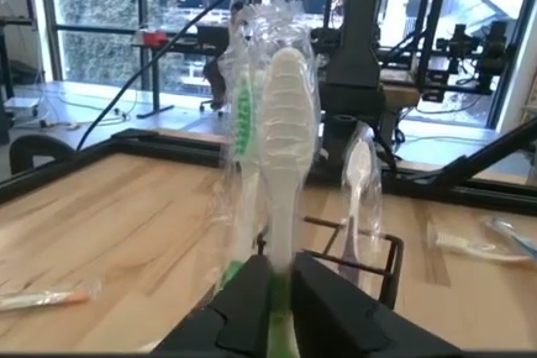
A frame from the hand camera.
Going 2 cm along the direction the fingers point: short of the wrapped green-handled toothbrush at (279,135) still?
No
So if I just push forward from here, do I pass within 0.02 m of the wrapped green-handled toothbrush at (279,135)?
No
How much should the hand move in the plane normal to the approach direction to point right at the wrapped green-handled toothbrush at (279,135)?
Left 0.1 cm, up 3.5 cm
